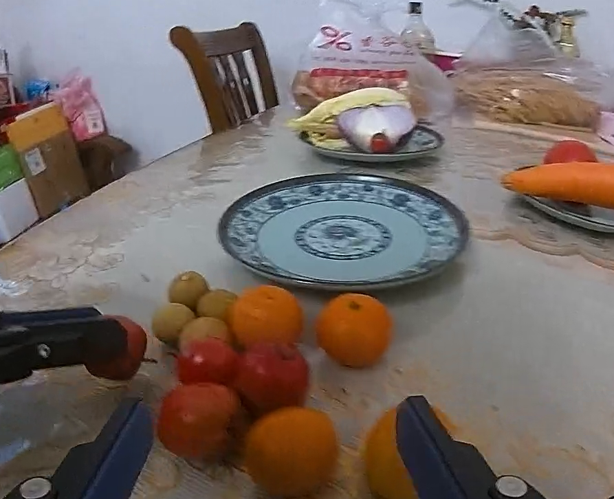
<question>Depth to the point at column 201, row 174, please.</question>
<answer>roughly 45.8 cm</answer>
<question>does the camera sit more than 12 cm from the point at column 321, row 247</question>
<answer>yes</answer>
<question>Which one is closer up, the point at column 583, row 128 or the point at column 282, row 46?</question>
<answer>the point at column 583, row 128</answer>
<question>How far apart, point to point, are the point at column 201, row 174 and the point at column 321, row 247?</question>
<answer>roughly 22.6 cm</answer>
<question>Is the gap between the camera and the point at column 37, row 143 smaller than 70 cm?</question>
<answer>no</answer>
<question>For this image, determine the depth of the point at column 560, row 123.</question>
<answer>roughly 63.2 cm</answer>
